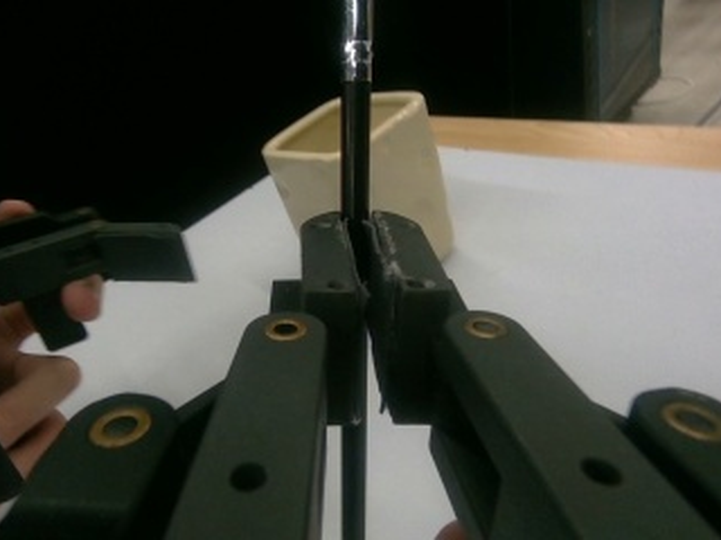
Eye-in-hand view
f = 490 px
[request] Report the depth difference of the cup seen at (386,163) with respect to the spot at (713,385). Answer in inches. Answer in JSON.
[reply] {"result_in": 1.8}
[request] At what distance from the camera does the spot at (618,442) appear (inches)? Answer in JSON.
[reply] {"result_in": 2.2}
[request] What's the range from the camera to the spot at (192,356) (inches)? Answer in JSON.
[reply] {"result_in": 13.0}
[request] What distance separates the spot at (307,203) from the camera (inches)? Answer in JSON.
[reply] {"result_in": 11.3}
[request] Give me the direct distance from the cup seen at (386,163) to the spot at (312,133). Answer in inches. Answer in JSON.
[reply] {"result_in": 3.0}
[request] Find the depth of the spot at (643,122). Answer in inches. Answer in JSON.
[reply] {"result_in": 71.9}
